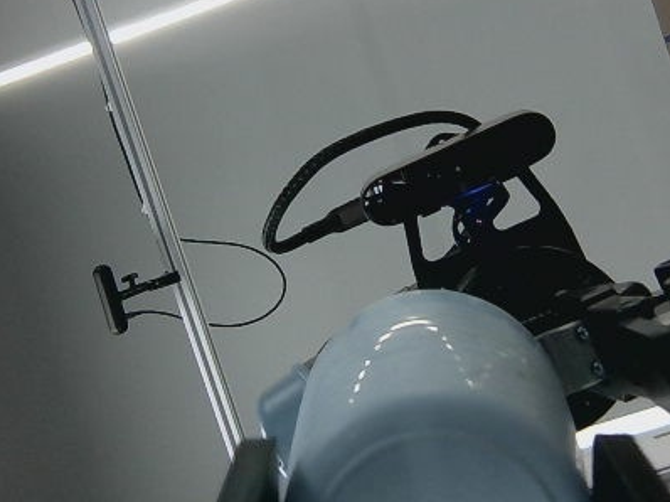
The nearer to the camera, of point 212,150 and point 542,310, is point 542,310.
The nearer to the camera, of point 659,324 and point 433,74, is point 659,324.
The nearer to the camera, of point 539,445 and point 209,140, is point 539,445.
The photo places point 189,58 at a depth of 2.6 m.
